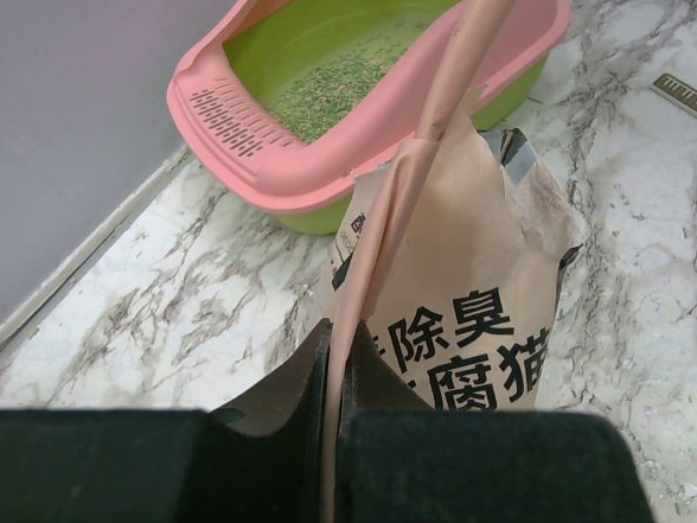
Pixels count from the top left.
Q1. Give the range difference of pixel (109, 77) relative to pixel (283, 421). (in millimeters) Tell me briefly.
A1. Approximately 414 millimetres.

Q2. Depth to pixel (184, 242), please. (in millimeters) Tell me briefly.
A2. I'd estimate 484 millimetres.

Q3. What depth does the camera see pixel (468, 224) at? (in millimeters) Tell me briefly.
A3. Looks like 170 millimetres.

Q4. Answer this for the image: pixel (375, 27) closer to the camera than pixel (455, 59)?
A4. No

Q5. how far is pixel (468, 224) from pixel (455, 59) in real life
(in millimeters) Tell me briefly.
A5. Close to 77 millimetres.

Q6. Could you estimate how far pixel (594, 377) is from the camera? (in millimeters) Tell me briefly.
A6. Somewhere near 326 millimetres.

